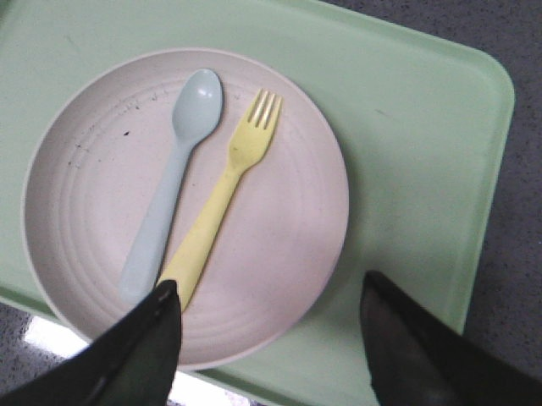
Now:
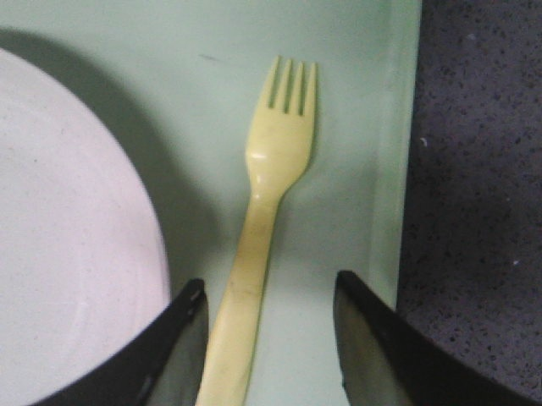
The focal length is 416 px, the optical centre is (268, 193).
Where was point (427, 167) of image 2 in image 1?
[498, 206]
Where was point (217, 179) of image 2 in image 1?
[368, 179]
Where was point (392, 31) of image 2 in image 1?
[489, 124]
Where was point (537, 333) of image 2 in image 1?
out of view
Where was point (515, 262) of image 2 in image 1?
out of view
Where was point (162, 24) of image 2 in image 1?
[356, 87]
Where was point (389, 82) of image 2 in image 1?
[484, 150]
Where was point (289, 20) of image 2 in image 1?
[430, 103]
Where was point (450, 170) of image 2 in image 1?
[513, 211]
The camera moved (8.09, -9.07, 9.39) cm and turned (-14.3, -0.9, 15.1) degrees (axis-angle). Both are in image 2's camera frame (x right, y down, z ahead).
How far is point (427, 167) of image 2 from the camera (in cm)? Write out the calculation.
In image 1: (498, 206)
Lens distortion: small
With the camera's turn undone = (498, 206) rotated by (14.3, 0.9, -15.1) degrees = (498, 36)
Parallax in y = 36 - 167 = -131 px
Pixels from centre = 36 - 193 = -157 px
Depth = (focal length * move down - pixels from centre * move ahead) / parallax = (416 * (-9.07) - (-157) * 9.39) / (-131) = (-3773.12 - (-1474.23)) / (-131) = -2298.89 / (-131) = 17.5 cm
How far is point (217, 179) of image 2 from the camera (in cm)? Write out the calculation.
In image 1: (368, 179)
Lens distortion: small
With the camera's turn undone = (368, 179) rotated by (14.3, 0.9, -15.1) degrees = (358, 44)
Parallax in x = 358 - 217 = 141 px
Pixels from centre = 358 - 268 = 90 px
Depth = (focal length * move right - pixels from centre * move ahead) / parallax = (416 * 8.09 - 90 * 9.39) / 141 = (3365.44 - 845.1) / 141 = 2520.34 / 141 = 17.9 cm
